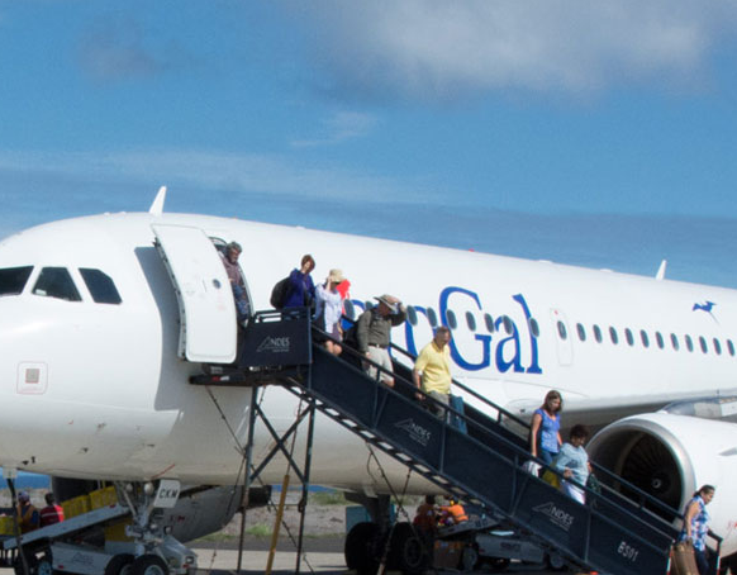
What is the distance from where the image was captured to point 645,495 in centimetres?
1793

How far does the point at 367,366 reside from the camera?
18.9 m

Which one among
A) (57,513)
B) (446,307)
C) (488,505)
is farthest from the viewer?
(57,513)

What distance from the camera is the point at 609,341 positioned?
79.0ft

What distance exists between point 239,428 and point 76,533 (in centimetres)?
388

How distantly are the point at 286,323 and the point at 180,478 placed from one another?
248cm

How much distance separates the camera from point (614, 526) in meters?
17.0

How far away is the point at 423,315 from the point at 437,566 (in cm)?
982

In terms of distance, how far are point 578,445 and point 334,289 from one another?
3343mm

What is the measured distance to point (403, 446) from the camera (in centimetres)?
1847

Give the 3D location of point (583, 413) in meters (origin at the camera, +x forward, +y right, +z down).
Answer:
(21.56, 2.79, 1.64)

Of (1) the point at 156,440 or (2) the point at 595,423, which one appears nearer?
(1) the point at 156,440

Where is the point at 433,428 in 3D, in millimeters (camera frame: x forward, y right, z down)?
(18346, 719, 1559)

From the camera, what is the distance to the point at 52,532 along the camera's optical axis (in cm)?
2186

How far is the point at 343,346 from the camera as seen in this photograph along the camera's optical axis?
61.2ft

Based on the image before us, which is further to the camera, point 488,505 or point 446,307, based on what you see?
point 446,307

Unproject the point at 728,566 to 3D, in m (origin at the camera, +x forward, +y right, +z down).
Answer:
(22.48, 4.93, 3.82)

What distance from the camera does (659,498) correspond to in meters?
21.4

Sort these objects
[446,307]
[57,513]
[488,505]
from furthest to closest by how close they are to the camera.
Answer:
[57,513] → [446,307] → [488,505]

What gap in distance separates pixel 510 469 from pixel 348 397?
2.03 metres

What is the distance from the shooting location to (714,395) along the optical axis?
21.2 metres

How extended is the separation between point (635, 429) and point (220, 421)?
479 cm
